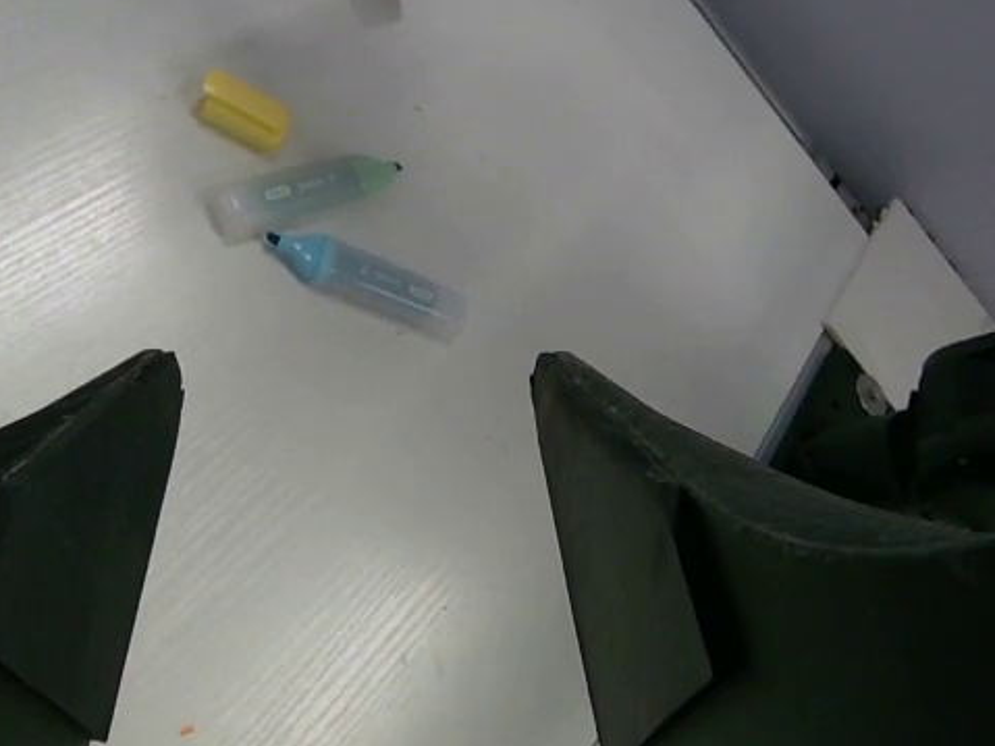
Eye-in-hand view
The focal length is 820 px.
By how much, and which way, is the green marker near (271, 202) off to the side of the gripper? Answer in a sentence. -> With respect to the gripper tips, the lateral displacement of the green marker near (271, 202) is 4.4 cm to the left.
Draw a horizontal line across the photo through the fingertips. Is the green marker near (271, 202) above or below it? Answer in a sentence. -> In the photo, the green marker near (271, 202) is above the fingertips.
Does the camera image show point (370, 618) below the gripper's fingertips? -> Yes.
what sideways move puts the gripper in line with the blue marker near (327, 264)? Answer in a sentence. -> Taken left-right from the claw, the blue marker near (327, 264) is located 2.0 cm to the left.
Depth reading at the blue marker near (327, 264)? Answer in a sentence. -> The blue marker near (327, 264) has a depth from the camera of 36.6 cm.
